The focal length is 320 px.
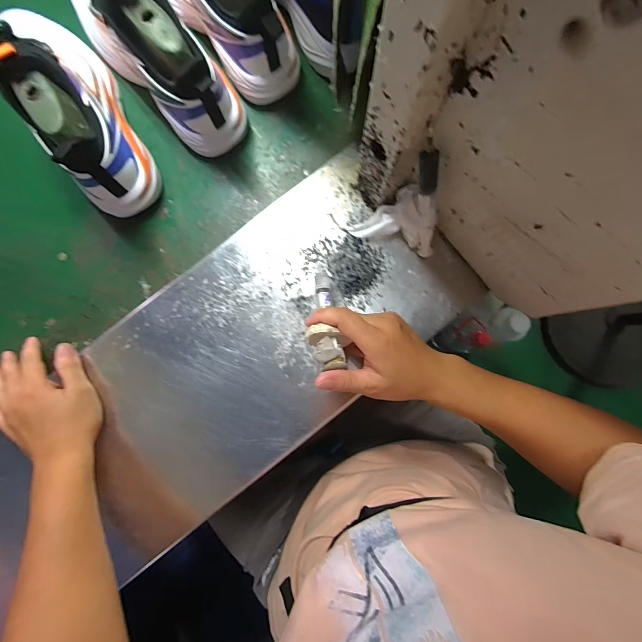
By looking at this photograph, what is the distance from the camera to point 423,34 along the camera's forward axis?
0.171 metres

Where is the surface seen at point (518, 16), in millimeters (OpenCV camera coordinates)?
(102, -157, 167)

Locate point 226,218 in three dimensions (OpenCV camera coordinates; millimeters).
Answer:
(-120, -130, 413)

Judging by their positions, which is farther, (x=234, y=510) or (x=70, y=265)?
(x=234, y=510)

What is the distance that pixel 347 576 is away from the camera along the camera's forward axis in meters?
0.304

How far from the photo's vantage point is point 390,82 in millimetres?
218

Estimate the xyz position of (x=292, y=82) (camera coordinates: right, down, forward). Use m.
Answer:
(-0.035, -0.294, 0.401)

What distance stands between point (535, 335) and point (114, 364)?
1140 mm

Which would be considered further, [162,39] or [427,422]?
[427,422]

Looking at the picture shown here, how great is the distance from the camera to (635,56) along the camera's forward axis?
0.141m

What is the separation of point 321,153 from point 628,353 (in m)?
1.079

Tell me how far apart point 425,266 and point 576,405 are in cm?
19.8

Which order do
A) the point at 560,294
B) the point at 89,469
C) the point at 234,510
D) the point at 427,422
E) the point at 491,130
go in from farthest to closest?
1. the point at 234,510
2. the point at 427,422
3. the point at 89,469
4. the point at 560,294
5. the point at 491,130

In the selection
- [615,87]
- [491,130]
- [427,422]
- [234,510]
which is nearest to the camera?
[615,87]

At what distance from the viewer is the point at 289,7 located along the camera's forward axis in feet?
1.296

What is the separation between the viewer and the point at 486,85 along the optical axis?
20.6 cm

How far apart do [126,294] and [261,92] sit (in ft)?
0.980

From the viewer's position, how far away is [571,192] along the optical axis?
0.208 metres

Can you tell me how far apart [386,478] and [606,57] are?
1.369 ft

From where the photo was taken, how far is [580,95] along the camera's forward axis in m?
0.168

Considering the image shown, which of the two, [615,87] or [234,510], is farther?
[234,510]

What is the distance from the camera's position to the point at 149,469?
37.8 centimetres

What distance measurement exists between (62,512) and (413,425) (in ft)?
1.419
